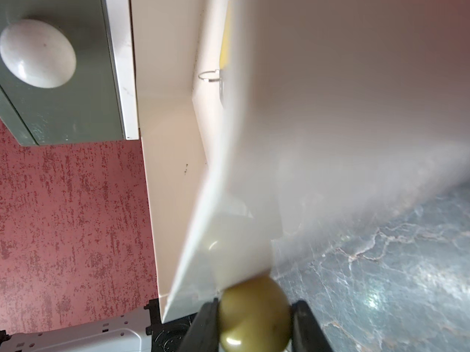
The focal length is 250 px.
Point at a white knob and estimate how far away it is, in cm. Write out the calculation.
Location: (38, 54)
Edge pixels: (15, 75), (60, 31)
Apparent span = √((60 - 15)² + (75 - 31)²) = 63 px
Actual span ≈ 2.8 cm
Depth = focal length · actual span / apparent span = 250 · 2.8 / 63 = 11.1 cm
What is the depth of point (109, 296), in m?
0.698
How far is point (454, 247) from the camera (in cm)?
12.9
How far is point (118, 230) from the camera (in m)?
0.717
